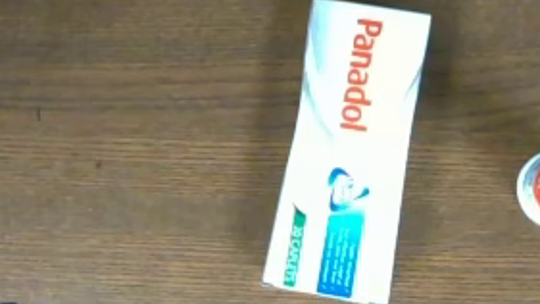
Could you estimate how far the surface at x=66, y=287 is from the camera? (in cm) 29.9 cm
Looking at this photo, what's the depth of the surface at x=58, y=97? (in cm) 30.6 cm
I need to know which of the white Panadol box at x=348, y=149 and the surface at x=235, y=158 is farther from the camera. the surface at x=235, y=158
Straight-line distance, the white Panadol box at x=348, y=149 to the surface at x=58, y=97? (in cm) 14.4 cm
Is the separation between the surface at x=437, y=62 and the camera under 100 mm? no
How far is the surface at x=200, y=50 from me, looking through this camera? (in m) 0.297 m
